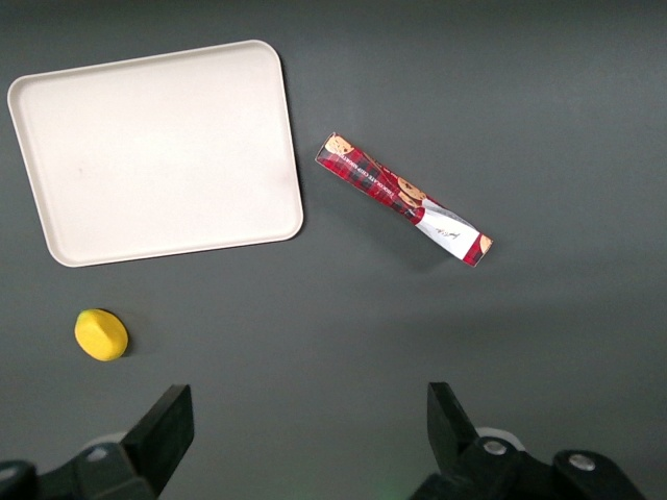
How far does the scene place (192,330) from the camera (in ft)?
2.03

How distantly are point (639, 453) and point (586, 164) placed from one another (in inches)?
17.88

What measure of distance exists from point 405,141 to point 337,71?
0.13 metres

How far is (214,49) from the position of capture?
0.55 meters

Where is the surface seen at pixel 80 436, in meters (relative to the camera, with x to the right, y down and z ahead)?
(-0.423, 0.300, 0.664)

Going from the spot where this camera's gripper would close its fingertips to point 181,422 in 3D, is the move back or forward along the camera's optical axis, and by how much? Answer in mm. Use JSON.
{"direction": "back", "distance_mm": 24}

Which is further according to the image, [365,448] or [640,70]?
[365,448]

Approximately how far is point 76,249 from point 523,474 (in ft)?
2.20

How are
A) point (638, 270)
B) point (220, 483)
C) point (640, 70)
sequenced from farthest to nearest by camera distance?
point (220, 483) → point (638, 270) → point (640, 70)

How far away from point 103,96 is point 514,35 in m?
0.56

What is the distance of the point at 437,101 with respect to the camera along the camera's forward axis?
54.4 centimetres

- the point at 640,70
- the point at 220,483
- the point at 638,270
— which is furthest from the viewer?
the point at 220,483

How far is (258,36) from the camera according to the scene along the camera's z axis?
54.0cm

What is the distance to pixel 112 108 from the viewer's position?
22.26 inches

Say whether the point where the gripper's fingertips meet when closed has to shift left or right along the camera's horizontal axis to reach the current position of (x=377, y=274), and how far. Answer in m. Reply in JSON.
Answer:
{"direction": "right", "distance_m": 0.072}

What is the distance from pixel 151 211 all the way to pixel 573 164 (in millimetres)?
599

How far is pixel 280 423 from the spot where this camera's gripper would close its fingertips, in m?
0.53

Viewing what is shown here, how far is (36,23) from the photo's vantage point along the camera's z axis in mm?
550

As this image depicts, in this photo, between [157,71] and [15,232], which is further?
[15,232]

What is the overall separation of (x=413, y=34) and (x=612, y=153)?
1.026 feet

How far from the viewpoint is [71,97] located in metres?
0.56

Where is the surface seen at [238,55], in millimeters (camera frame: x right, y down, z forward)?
(-133, -271, 546)

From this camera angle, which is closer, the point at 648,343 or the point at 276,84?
the point at 276,84

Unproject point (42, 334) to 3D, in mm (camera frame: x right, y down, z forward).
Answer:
(-464, 125, 633)

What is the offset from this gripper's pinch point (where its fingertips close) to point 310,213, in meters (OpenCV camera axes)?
(-0.026, -0.113, 0.416)

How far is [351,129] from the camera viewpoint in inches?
21.88

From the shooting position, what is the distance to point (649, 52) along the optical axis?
20.44 inches
